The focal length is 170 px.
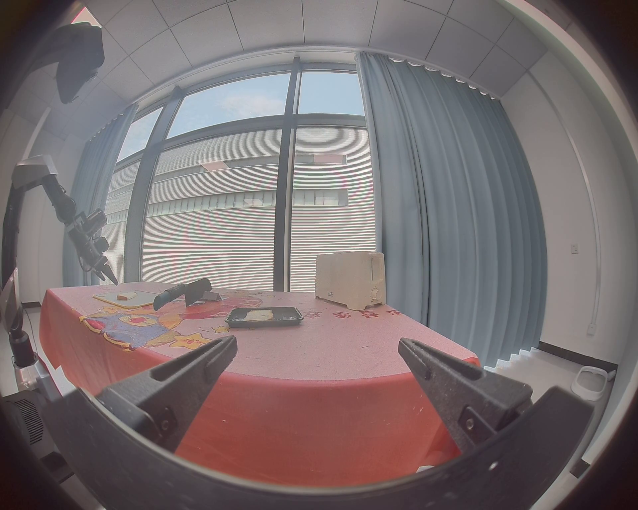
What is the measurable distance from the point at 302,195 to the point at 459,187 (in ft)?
3.510

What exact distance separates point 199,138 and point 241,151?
0.507 m

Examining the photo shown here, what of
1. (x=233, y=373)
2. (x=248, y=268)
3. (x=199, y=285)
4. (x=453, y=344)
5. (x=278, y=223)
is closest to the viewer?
(x=233, y=373)

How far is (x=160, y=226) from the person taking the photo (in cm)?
118.0

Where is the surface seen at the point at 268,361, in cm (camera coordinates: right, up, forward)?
(-6.5, -13.4, 19.5)

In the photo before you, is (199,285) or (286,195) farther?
(286,195)

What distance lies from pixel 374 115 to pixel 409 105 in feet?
1.105

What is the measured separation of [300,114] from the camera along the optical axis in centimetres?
111.3

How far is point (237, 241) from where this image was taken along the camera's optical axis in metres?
1.135

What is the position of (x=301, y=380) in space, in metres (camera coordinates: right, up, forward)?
(-0.018, -0.132, 0.159)

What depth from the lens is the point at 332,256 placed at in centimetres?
55.0

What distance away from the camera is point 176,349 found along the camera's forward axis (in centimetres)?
18.2

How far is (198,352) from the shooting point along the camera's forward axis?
6.9 centimetres

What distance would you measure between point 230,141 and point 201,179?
0.391 m

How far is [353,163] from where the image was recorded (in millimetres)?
1108

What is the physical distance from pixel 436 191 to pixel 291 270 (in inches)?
41.32

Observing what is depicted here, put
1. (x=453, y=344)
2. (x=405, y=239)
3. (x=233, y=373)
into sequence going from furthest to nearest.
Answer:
1. (x=405, y=239)
2. (x=453, y=344)
3. (x=233, y=373)

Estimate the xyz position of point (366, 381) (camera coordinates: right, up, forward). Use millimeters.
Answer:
(49, -133, 156)

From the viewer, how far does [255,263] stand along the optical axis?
1.123m

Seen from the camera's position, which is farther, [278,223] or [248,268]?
[248,268]

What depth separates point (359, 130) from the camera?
112.1 cm

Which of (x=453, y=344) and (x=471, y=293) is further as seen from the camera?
(x=471, y=293)

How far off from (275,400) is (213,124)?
1.961 m
